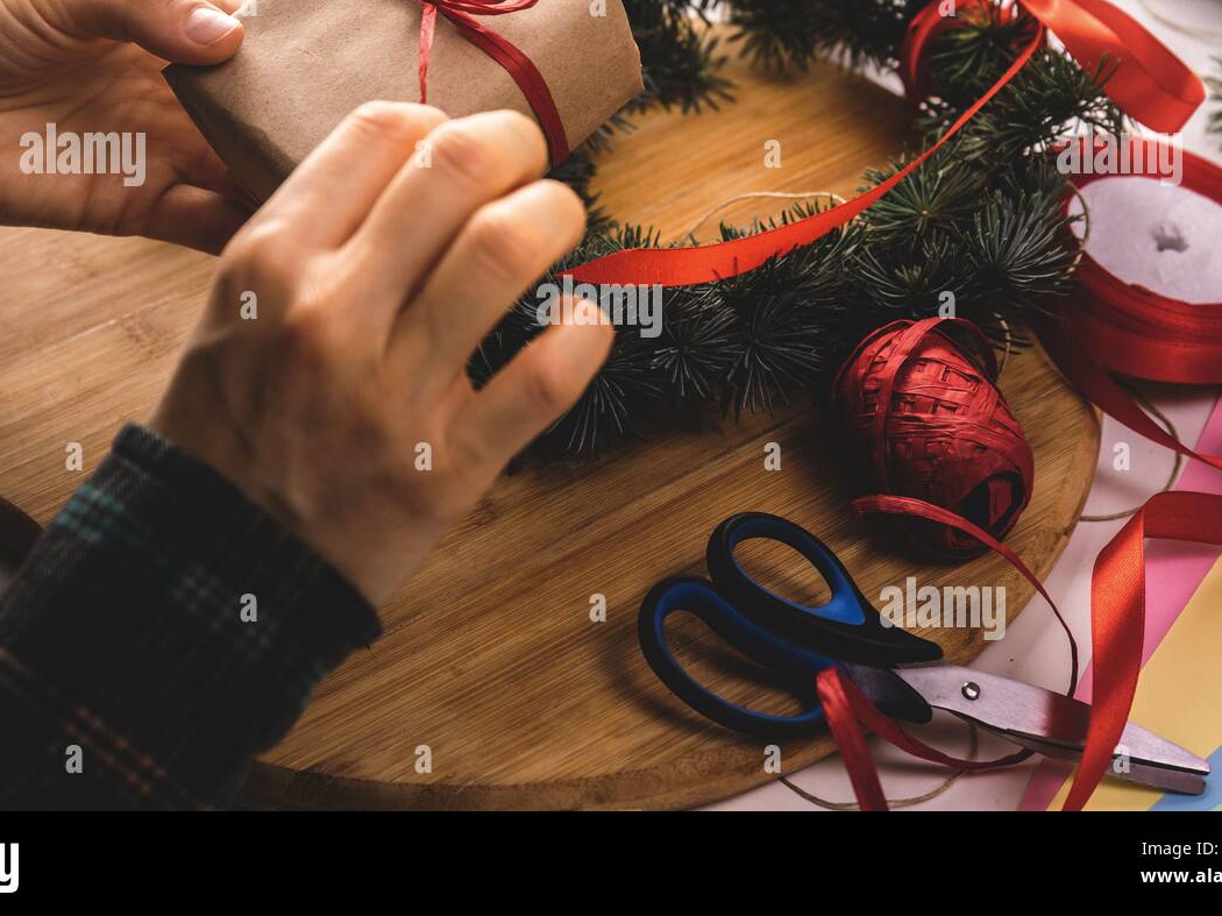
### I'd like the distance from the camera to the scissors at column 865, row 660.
roughly 62.2 cm

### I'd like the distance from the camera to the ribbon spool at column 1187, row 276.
roughly 72.1 cm

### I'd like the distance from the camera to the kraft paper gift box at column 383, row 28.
roughly 62.8 cm

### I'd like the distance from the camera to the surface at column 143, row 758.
roughly 51.9 cm

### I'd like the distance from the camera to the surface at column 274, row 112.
roughly 61.7 cm

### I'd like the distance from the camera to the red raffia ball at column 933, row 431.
roughly 62.8 cm

